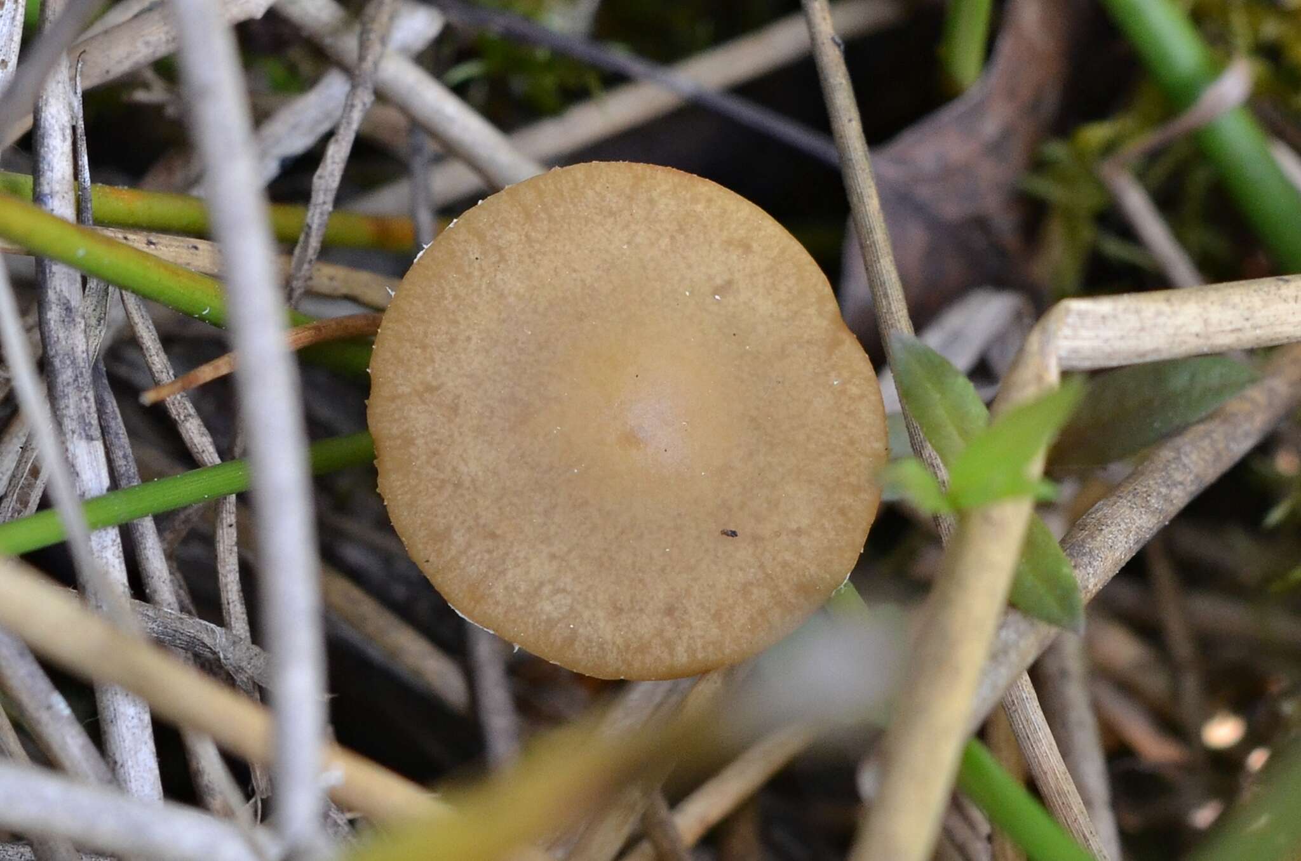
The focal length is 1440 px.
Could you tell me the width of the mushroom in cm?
2.7
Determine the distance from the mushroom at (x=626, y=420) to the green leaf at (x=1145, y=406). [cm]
3.1
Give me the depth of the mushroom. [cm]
7.4
